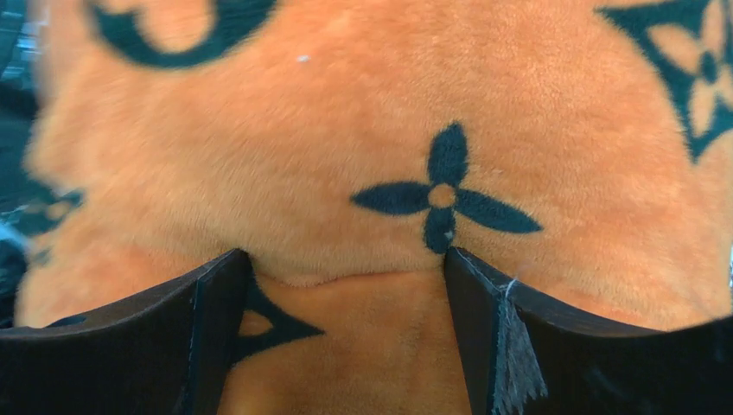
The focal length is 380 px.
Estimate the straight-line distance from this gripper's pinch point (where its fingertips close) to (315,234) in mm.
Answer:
17

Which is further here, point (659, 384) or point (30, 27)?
point (30, 27)

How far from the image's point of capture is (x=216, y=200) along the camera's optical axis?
0.458 feet

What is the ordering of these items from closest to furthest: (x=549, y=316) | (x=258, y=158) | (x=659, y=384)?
(x=659, y=384), (x=549, y=316), (x=258, y=158)

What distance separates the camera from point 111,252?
0.141 m

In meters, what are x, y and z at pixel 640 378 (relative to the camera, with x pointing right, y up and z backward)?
(0.037, -0.023, -0.050)

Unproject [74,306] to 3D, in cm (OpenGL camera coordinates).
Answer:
(-10.7, -3.5, -13.5)

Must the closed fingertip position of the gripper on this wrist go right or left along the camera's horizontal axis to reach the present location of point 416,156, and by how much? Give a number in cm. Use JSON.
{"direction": "right", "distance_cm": 2.7}

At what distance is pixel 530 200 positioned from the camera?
143 millimetres

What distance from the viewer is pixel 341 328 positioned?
5.48 inches

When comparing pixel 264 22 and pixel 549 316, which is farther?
pixel 264 22

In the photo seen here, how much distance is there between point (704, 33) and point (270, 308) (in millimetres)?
202

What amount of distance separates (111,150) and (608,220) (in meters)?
0.195

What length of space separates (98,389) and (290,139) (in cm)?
9.6

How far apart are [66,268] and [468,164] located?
0.157m

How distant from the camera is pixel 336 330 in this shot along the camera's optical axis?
0.139 meters

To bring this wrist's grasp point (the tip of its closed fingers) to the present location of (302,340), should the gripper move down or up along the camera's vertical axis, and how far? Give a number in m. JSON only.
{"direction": "down", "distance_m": 0.030}

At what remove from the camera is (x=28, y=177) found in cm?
14.3

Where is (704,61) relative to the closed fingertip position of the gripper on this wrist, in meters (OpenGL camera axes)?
(0.144, 0.078, 0.000)

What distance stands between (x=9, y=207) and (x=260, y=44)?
0.114 m

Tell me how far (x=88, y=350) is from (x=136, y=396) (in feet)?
0.060

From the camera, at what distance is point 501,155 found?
14.1 cm

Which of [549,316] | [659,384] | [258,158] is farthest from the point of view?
[258,158]

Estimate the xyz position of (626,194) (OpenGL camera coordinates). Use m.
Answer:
(0.099, 0.007, -0.142)

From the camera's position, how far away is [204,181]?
140 mm

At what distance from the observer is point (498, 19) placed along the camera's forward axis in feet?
0.473
